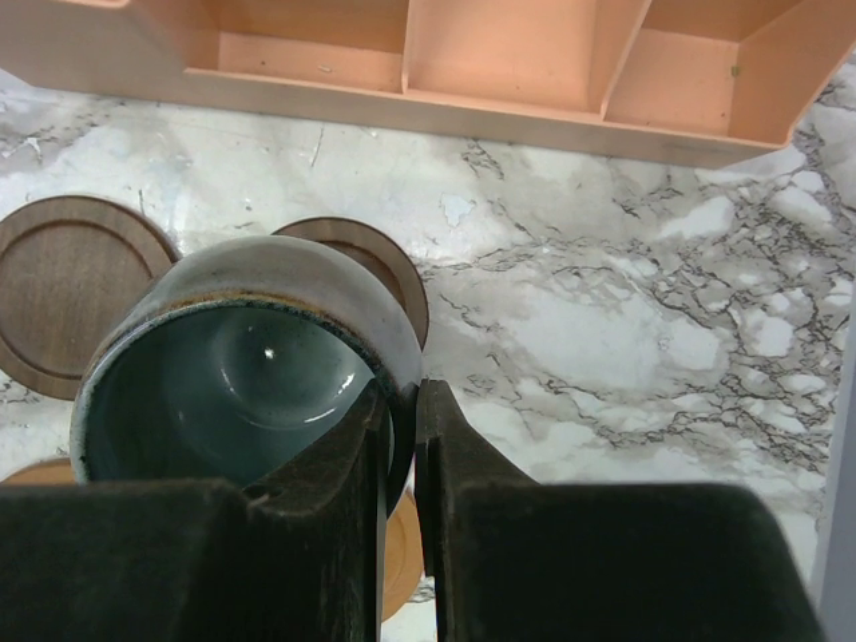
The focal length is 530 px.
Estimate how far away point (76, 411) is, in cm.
11.7
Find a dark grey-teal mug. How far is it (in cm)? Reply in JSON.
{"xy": [250, 348], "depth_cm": 17.5}
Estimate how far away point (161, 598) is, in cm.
3.0
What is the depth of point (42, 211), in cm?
22.3
